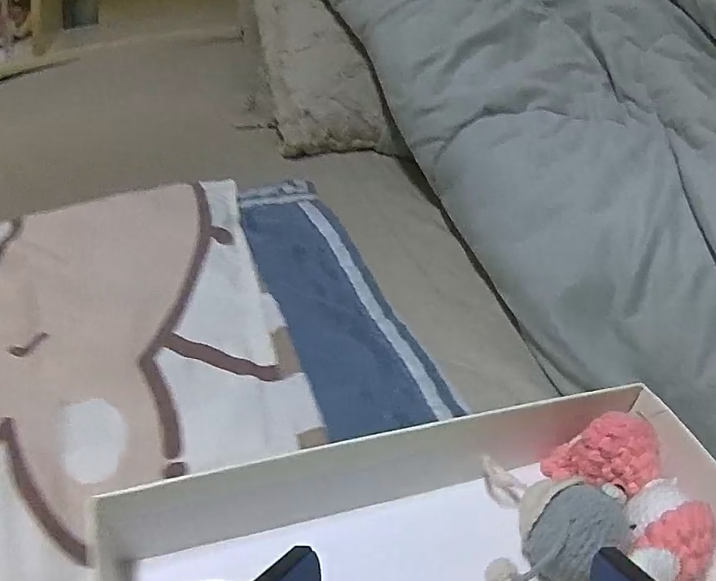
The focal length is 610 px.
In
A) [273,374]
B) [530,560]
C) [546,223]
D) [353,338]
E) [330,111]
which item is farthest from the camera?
[330,111]

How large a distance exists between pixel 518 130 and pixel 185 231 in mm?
286

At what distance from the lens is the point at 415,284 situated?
484mm

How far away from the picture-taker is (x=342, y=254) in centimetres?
47.4

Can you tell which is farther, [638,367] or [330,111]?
[330,111]

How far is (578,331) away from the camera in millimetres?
387

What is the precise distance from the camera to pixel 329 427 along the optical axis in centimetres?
32.8

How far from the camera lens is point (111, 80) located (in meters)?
0.810

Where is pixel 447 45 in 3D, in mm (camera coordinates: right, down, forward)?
(78, -248, 567)

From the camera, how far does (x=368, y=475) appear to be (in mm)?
282

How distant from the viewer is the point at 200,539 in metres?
0.260

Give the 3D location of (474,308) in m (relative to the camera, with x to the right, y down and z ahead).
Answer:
(0.090, 0.013, 0.466)

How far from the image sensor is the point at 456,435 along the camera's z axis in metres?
0.295

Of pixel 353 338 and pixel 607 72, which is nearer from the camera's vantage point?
pixel 353 338

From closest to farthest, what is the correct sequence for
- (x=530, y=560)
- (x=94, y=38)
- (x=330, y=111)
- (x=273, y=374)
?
1. (x=530, y=560)
2. (x=273, y=374)
3. (x=330, y=111)
4. (x=94, y=38)

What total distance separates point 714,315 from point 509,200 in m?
0.187

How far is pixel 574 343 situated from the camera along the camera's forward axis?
386mm

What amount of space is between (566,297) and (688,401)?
112mm

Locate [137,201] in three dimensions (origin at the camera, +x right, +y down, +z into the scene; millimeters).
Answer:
(-191, -83, 503)

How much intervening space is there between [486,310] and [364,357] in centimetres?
13.1

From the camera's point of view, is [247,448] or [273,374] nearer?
[247,448]

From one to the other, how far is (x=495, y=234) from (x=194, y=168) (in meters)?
0.337

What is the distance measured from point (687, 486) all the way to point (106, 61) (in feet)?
3.148
